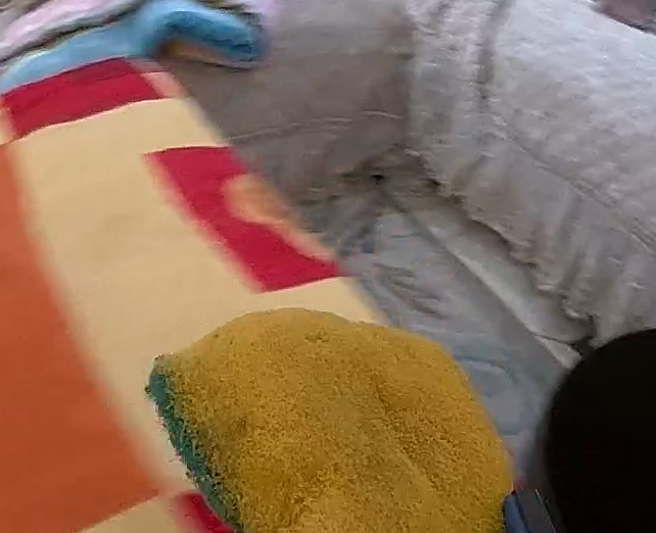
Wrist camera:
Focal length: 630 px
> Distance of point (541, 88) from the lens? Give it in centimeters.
Around 92.6 centimeters.
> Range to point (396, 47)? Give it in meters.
Around 1.159 meters.
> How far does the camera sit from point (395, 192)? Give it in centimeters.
Around 129.5 centimeters.
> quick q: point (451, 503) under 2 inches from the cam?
Nope.
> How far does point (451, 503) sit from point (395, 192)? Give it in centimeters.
Around 121.8 centimeters.
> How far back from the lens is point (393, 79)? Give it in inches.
Around 46.4 inches.
